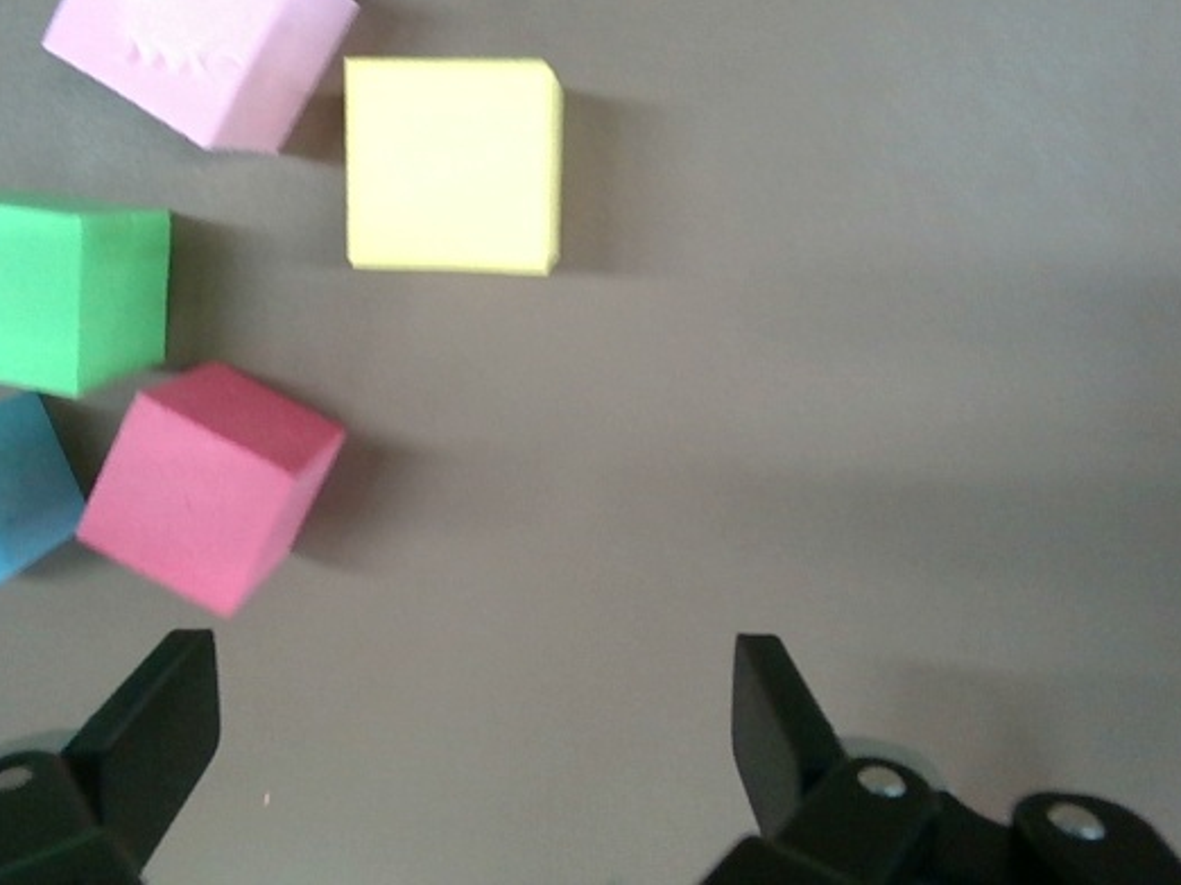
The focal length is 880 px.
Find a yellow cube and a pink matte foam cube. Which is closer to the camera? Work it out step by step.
Yellow cube: at (455, 139), depth ≈ 26.0 cm
Pink matte foam cube: at (218, 465), depth ≈ 29.0 cm
Comparison: 26.0 < 29.0
Closer: yellow cube
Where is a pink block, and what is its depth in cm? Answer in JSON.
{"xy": [184, 12], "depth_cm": 26.2}
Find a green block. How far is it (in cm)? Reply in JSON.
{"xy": [32, 290], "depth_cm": 28.3}
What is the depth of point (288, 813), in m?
0.381
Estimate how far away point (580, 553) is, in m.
0.346
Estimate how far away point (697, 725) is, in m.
0.356
